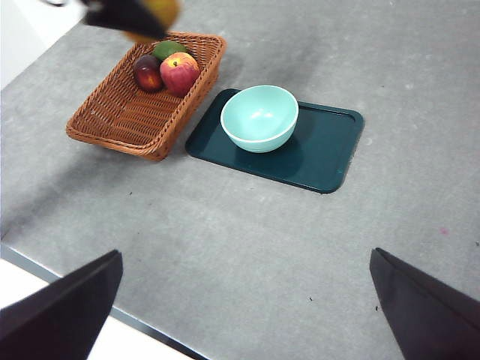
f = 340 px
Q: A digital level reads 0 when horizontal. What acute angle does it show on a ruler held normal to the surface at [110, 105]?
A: 15 deg
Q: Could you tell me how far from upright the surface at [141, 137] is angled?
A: 90 deg
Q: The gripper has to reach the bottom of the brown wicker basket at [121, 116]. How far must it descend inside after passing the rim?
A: 0.06 meters
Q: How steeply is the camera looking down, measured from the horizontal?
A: 54 deg
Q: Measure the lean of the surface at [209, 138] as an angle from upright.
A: 90 deg
